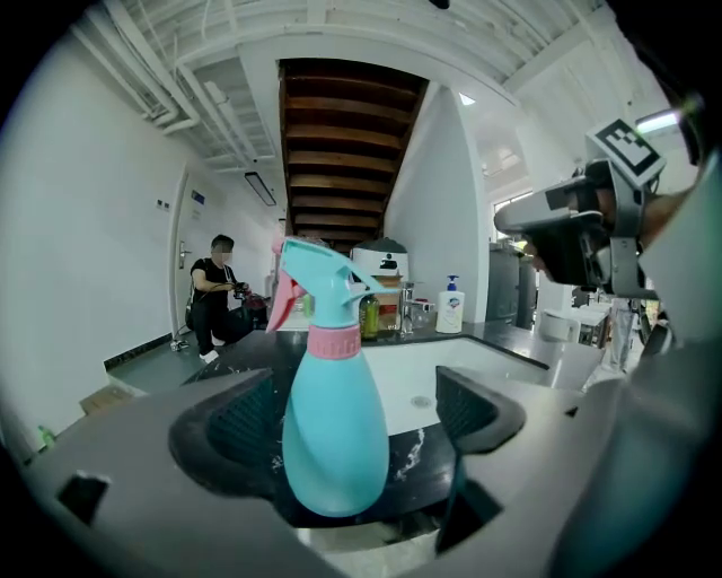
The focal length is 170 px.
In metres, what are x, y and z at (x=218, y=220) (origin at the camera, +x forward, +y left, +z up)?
(2.014, 2.159, 1.022)

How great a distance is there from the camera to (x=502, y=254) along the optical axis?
1.064m

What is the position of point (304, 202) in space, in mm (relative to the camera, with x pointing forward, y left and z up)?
(1919, 716, 1066)

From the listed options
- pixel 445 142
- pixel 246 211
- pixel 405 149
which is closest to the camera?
pixel 445 142

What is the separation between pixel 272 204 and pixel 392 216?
8.140 ft

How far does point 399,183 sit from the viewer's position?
1.986 meters

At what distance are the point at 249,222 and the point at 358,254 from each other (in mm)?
2793

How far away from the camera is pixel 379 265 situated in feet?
4.831

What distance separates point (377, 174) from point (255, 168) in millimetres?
1893

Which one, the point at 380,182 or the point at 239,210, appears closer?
the point at 380,182

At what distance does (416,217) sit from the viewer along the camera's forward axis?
1616mm

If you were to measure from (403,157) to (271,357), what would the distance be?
2060mm

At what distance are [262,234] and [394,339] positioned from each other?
4087 millimetres

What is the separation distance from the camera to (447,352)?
0.481m

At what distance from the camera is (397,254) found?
59.95 inches

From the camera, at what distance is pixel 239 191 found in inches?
95.55

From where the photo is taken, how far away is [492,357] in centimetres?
39.7

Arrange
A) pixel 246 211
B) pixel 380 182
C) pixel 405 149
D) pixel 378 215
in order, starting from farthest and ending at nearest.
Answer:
pixel 246 211 > pixel 378 215 > pixel 380 182 > pixel 405 149

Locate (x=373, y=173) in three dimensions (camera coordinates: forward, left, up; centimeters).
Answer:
(174.4, -13.9, 133.2)

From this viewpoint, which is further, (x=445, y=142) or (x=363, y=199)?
(x=363, y=199)

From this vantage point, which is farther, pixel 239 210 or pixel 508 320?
pixel 239 210

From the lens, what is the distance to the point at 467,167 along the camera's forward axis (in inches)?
34.80

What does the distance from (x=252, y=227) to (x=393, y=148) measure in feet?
9.922
